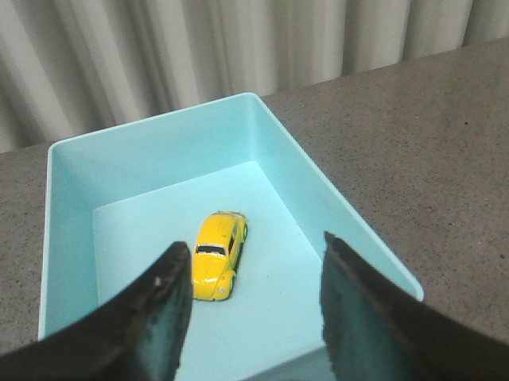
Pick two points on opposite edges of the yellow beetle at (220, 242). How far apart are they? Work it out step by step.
True size ~ 9.2 cm
Edges: (206, 300), (228, 211)
Size in the image = sqrt((228 - 206)**2 + (300 - 211)**2) = 92 px
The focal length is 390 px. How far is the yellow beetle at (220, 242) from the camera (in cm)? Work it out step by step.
Depth = focal length * true size / size in the image = 390 * 9.2 / 92 = 39.0 cm
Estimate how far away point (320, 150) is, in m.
0.542
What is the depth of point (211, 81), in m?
0.654
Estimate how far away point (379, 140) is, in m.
0.551
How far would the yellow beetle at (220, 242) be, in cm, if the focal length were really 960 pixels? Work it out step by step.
Depth = focal length * true size / size in the image = 960 * 9.2 / 92 = 96.0 cm
